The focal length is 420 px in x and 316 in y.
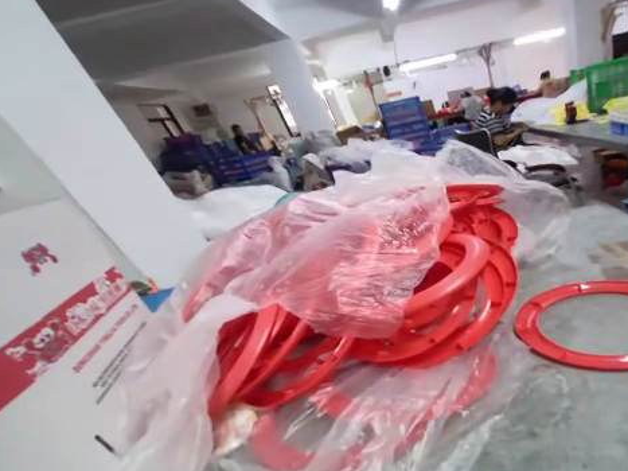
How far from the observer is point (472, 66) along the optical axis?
583.0 cm

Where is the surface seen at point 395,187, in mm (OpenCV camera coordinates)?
(176, -135, 913)

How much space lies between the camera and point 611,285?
68.2 cm

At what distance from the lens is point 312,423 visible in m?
0.562

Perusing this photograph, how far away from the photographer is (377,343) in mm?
700

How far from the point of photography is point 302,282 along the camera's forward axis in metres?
0.677

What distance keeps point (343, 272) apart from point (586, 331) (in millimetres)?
418

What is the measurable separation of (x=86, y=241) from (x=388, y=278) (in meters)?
0.457

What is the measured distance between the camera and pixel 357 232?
2.399ft

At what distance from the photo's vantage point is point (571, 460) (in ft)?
1.266

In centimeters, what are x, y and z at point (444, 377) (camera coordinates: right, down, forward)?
(17.6, 25.9, 53.7)

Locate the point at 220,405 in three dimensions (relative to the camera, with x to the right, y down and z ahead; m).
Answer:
(-0.126, 0.308, 0.593)

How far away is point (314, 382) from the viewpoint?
2.074ft

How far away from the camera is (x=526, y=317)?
0.677m
